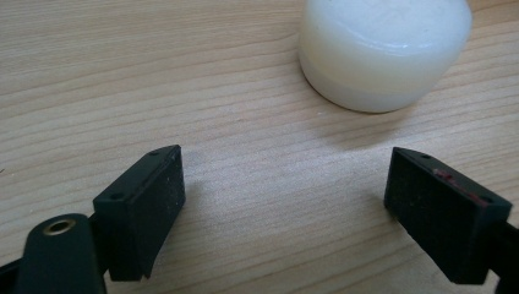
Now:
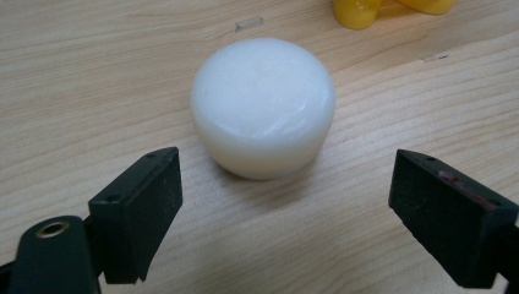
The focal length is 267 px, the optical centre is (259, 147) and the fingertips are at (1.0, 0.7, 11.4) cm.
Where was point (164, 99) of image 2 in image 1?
[253, 29]
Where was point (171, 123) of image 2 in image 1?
[262, 51]
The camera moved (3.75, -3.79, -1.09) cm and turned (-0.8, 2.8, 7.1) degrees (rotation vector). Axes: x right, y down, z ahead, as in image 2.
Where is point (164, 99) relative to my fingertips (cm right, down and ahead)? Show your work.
In image 1: (253, 29)
Lens distortion: small
Corrected for the turn = (253, 29) rotated by (0.8, -2.8, -7.1) degrees = (225, 27)
Shift in y = 27 − 99 = -72 px
Pixels from centre = 27 − 147 = -120 px
Depth = (focal length × move down − pixels from centre × move ahead) / shift = (267 × (-3.79) − (-120) × (-1.09)) / (-72) = (-1011.93 − 130.8) / (-72) = -1142.73 / (-72) = 15.9 cm
Right of the camera = (x − centre x) × depth / focal length = (164 − 259) × 15.9 / 267 = -5.7 cm
Down from the camera = (y − centre y) × depth / focal length = (99 − 147) × 15.9 / 267 = -2.9 cm
From the fingertips = (right, down, depth) − fingertips = (-5.7, -2.9, 15.9) − (1.0, 0.7, 11.4) = (-6.7, -3.6, 4.5) cm
Would closing now pinch that exact spot? no
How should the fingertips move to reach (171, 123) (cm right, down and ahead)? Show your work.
In image 1: (262, 51)
Lens distortion: small
Corrected for the turn = (262, 51) rotated by (0.8, -2.8, -7.1) degrees = (237, 48)
Shift in y = 48 − 123 = -75 px
Pixels from centre = 48 − 147 = -99 px
Depth = (focal length × move down − pixels from centre × move ahead) / shift = (267 × (-3.79) − (-99) × (-1.09)) / (-75) = (-1011.93 − 107.91) / (-75) = -1119.84 / (-75) = 14.9 cm
Right of the camera = (x − centre x) × depth / focal length = (171 − 259) × 14.9 / 267 = -4.9 cm
Down from the camera = (y − centre y) × depth / focal length = (123 − 147) × 14.9 / 267 = -1.3 cm
From the fingertips = (right, down, depth) − fingertips = (-4.9, -1.3, 14.9) − (1.0, 0.7, 11.4) = (-5.9, -2.0, 3.5) cm
Would closing now pinch that exact spot? no
